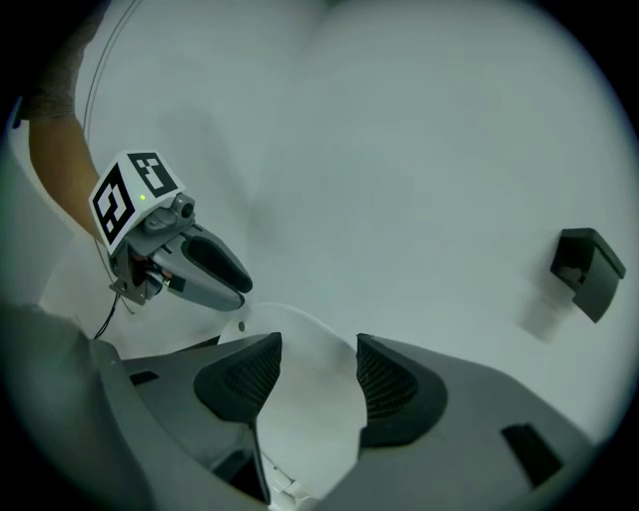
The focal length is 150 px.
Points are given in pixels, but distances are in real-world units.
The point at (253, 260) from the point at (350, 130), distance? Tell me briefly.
71.0 cm or so.
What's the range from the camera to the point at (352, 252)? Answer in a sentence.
I'd say 41.5 cm.
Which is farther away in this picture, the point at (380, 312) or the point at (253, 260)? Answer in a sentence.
The point at (253, 260) is further away.
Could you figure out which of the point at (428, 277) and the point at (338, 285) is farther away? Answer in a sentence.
The point at (338, 285) lies farther out.
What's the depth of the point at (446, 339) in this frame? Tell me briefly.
Around 27.8 cm.
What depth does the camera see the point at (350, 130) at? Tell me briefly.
36.3 cm or so.
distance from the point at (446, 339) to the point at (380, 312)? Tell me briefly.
roughly 18.6 cm
